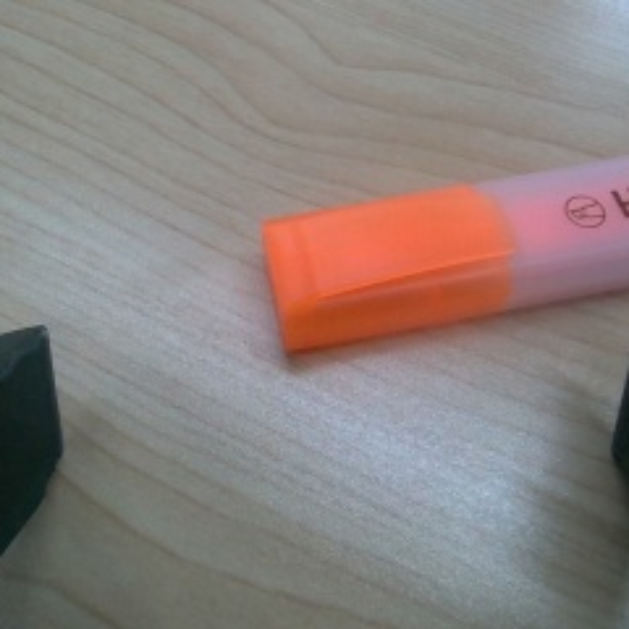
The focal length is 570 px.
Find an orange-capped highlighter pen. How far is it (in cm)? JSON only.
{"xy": [425, 258], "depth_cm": 9.6}
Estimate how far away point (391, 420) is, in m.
0.098
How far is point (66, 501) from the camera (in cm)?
9.2
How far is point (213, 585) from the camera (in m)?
0.087
